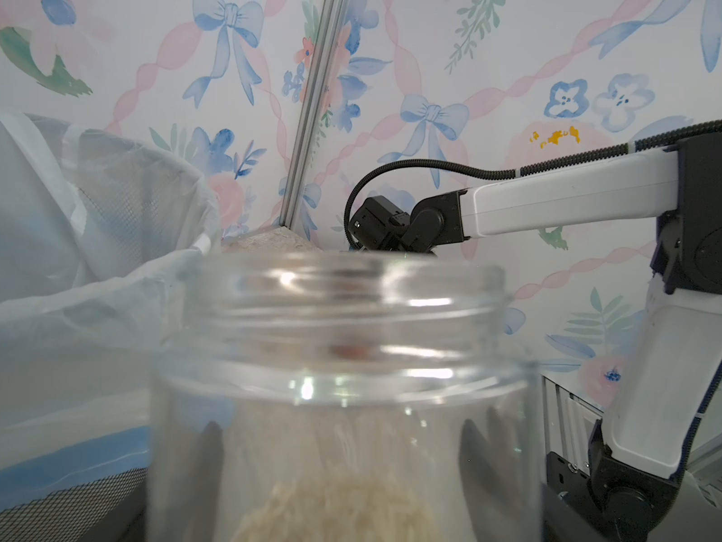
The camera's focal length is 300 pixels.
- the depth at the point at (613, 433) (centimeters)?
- 35.8 cm.
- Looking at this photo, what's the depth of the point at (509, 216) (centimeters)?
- Roughly 35.4 cm from the viewpoint.
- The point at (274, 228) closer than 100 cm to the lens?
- yes
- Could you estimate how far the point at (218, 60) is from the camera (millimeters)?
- 504 mm, roughly.
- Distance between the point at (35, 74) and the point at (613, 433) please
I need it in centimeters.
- approx 76.2 cm
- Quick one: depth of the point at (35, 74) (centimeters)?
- Its depth is about 32.6 cm.
